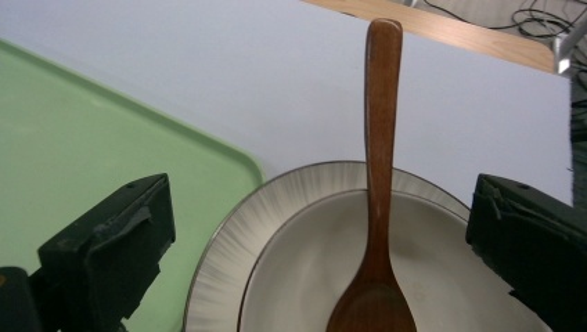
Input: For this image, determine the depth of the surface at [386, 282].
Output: 5.2 in
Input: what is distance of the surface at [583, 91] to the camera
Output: 48.3 in
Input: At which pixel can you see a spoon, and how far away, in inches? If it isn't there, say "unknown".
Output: [380, 139], 5.3 in
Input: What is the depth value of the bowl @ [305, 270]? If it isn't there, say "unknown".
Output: 6.1 in
